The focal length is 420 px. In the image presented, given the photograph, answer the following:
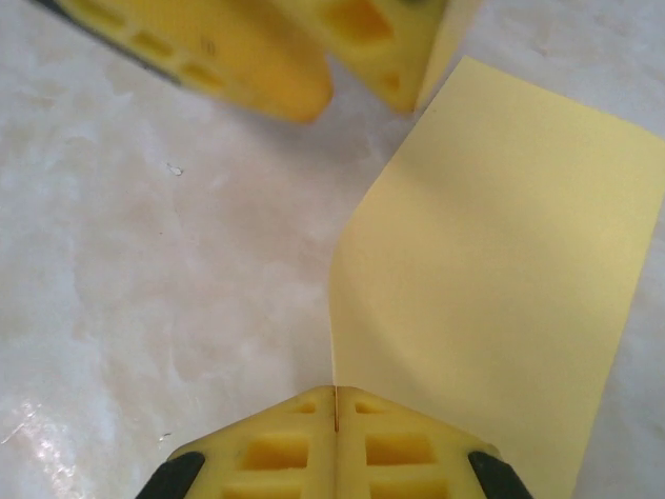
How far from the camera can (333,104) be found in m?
0.178

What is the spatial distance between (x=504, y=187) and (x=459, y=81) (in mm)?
58

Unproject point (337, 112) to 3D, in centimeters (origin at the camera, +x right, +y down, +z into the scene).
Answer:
(0.2, -5.8, 17.6)

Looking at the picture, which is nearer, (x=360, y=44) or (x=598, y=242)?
(x=360, y=44)

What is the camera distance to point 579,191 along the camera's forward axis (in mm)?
164

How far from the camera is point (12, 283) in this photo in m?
0.137

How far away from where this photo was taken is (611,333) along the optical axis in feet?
0.468

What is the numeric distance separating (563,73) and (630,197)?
0.231ft

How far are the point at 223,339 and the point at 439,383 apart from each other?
0.071 metres

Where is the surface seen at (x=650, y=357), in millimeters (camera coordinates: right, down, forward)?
(110, 37, 141)

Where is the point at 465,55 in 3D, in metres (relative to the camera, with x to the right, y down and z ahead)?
(0.063, -0.092, 0.196)

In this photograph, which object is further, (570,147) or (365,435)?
(570,147)

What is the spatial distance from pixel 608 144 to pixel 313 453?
18.2 centimetres

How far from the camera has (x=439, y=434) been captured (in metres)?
0.069

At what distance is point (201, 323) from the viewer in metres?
0.136

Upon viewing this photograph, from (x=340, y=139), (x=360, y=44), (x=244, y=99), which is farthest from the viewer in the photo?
(x=340, y=139)

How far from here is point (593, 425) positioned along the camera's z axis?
0.428 ft

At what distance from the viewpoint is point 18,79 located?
0.567ft

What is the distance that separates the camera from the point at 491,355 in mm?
135

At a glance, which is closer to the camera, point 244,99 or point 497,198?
point 244,99

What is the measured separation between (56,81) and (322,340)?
157 millimetres

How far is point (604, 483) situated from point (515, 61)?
0.176m

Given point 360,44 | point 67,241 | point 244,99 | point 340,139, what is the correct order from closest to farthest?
1. point 360,44
2. point 244,99
3. point 67,241
4. point 340,139
